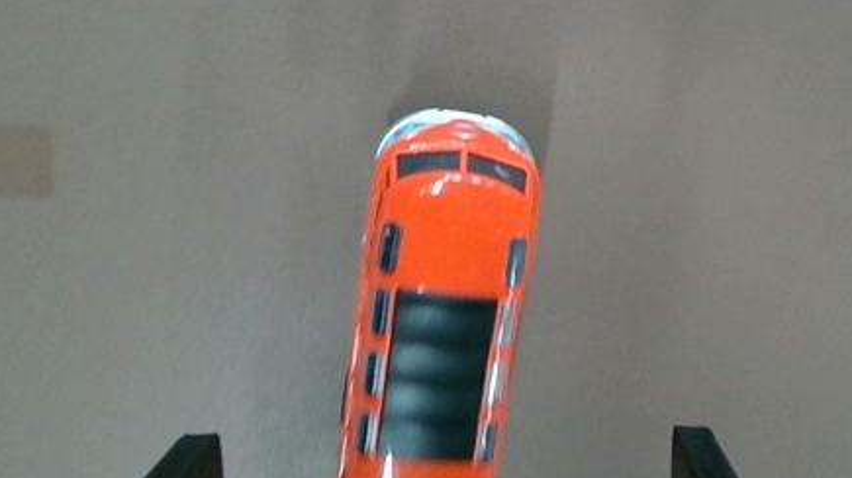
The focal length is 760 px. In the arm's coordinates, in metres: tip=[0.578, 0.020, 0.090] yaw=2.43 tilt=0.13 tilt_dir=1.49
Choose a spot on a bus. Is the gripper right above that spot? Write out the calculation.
Bus: at (437, 339)
Where the gripper would land: (448, 351)
Error right in the picture ~ -0.003 m
Error up in the picture ~ 0.004 m
Picture right, in the arm's axes = (cos(yaw), sin(yaw)) = (cos(2.43), sin(2.43)) = (-0.757, 0.653)
Picture up, in the arm's axes = (-sin(yaw), cos(yaw)) = (-0.653, -0.757)
Move = error right * picture right + error up * picture up = -0.003 * (-0.757, 0.653) + 0.004 * (-0.653, -0.757) = (0.000, -0.005) m
New position = tip + move = (0.578, 0.020) + (0.000, -0.005) = (0.578, 0.015) m
Length of the move = sqrt(0.000**2 + (-0.005)**2) = 0.005 m
Lined up (within 0.02 m)? 0.005 < 0.02, so yes
